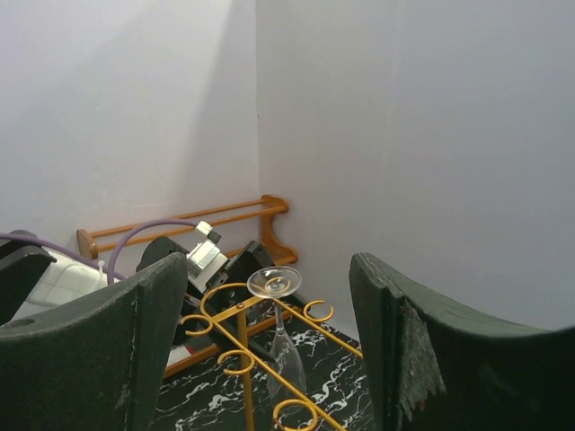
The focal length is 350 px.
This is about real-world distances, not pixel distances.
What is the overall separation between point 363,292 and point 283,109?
32.59 inches

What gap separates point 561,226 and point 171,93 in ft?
2.578

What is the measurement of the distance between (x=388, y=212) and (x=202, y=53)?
555 millimetres

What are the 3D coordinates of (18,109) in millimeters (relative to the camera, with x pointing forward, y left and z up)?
(612, 472, 191)

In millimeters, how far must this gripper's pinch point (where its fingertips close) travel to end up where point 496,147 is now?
587

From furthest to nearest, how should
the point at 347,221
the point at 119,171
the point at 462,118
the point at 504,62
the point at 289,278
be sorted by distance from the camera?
the point at 347,221, the point at 119,171, the point at 462,118, the point at 504,62, the point at 289,278

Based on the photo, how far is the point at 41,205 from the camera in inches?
26.22

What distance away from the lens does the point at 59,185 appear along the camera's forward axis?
2.228ft

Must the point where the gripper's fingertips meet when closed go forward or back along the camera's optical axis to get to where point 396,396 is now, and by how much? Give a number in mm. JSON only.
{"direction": "back", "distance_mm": 55}

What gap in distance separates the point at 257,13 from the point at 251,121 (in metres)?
0.263

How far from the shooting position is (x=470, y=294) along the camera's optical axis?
0.675 metres

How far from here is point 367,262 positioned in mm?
127

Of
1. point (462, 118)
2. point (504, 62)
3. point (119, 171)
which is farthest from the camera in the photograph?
point (119, 171)

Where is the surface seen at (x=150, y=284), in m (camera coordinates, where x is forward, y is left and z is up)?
(0.108, 0.042, -0.020)

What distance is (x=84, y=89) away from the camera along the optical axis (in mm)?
670

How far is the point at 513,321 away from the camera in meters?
0.631

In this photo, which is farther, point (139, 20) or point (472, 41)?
point (139, 20)

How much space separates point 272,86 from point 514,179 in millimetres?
591

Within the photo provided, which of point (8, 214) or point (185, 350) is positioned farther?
point (185, 350)

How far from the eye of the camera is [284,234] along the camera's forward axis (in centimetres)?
100.2

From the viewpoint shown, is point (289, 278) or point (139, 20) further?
point (139, 20)

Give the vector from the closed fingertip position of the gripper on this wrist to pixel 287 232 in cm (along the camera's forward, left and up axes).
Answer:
(84.4, -0.5, -2.0)

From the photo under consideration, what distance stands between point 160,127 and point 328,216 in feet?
1.454

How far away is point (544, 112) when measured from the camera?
1.757ft

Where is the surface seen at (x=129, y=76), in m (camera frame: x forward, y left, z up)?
(0.717, 0.324, 0.291)

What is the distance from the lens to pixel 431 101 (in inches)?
25.62

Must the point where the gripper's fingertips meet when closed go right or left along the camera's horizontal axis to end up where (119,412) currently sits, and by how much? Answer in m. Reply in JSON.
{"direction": "left", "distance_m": 0.034}
